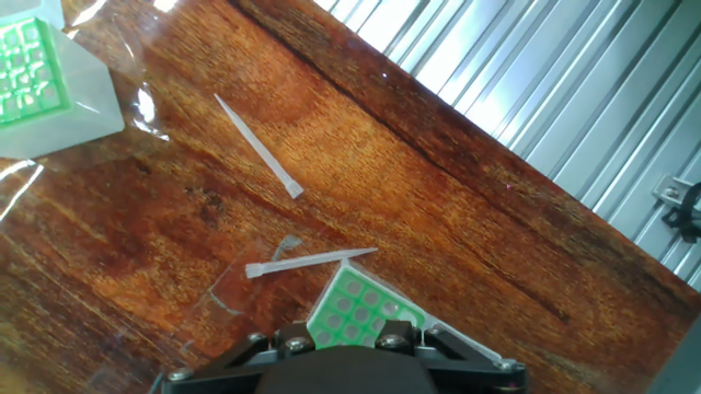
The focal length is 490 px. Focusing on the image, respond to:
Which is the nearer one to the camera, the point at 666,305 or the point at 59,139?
the point at 59,139

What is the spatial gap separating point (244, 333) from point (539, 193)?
37.2 cm

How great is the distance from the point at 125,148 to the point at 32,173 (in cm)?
10.6

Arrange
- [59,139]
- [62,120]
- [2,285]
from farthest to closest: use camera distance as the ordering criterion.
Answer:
[2,285], [59,139], [62,120]

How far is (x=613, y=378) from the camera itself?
22.32 inches

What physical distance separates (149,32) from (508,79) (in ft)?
1.370

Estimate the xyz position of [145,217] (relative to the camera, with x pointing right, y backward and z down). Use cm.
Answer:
(-23.5, -55.9, 2.8)

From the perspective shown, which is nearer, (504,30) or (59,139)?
(59,139)

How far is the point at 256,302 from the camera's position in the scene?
0.559m

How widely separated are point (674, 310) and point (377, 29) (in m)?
0.473

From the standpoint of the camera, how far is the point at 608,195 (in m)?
0.578

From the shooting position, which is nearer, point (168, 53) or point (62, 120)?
point (62, 120)

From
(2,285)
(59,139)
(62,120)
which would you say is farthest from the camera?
(2,285)

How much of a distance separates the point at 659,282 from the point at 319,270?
1.288 ft

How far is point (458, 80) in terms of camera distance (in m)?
0.578

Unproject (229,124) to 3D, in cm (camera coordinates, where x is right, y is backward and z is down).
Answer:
(-14.2, -56.6, -7.8)

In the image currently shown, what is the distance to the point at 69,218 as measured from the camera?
556 millimetres

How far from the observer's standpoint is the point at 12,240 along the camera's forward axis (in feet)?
1.815

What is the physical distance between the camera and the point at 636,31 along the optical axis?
0.588 meters

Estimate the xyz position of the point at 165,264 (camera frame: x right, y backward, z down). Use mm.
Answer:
(-211, -558, 81)

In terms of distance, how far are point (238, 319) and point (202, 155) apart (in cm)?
18.9

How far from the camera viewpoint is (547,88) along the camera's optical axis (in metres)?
0.582

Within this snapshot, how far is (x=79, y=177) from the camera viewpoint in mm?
558
